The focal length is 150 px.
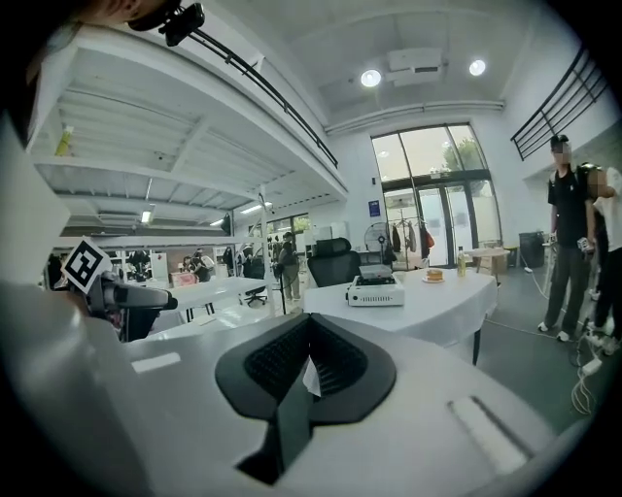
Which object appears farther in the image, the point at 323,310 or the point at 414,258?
the point at 414,258

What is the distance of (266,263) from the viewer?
1407 mm

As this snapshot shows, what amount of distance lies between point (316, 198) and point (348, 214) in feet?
3.86

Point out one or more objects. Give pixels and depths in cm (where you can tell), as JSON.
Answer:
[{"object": "stove", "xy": [376, 289], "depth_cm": 62.8}, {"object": "person", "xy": [565, 234]}]

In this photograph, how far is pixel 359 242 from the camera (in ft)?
13.24

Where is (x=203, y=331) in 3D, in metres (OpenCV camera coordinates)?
(-0.922, 0.752, 0.972)

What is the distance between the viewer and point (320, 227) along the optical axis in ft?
13.94

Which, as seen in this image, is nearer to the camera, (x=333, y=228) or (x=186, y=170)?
(x=186, y=170)

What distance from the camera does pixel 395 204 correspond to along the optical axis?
3769 millimetres

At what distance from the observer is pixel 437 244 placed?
3.27 m

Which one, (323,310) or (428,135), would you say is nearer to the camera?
(323,310)

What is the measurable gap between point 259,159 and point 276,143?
32.90 inches

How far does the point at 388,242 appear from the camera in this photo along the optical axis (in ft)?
11.86

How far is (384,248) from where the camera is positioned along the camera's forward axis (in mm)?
3596

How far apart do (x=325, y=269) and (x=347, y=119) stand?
493.5cm

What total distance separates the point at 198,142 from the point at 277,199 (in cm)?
291.5

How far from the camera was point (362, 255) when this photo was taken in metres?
3.99

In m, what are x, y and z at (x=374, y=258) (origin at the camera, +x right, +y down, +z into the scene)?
(1.711, 0.418, 3.824)
